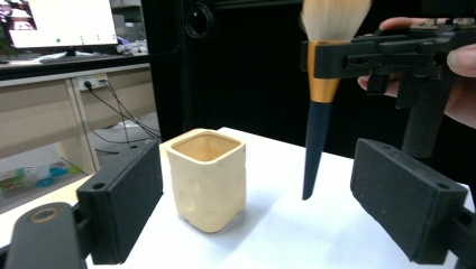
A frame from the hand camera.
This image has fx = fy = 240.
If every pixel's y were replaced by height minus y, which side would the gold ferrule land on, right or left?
right
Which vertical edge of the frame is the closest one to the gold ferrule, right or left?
right
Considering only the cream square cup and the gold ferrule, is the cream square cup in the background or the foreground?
the background
